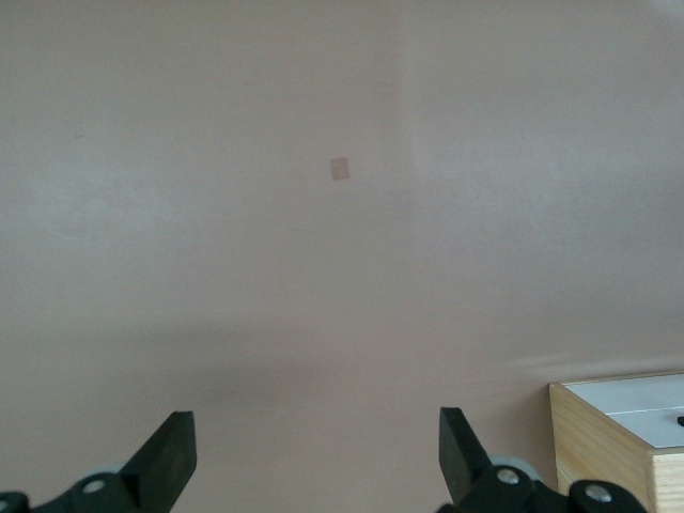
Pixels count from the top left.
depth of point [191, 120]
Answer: Point [191, 120] sits about 0.574 m away.
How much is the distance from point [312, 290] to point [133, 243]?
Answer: Just about 0.264 m.
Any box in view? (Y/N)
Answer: Y
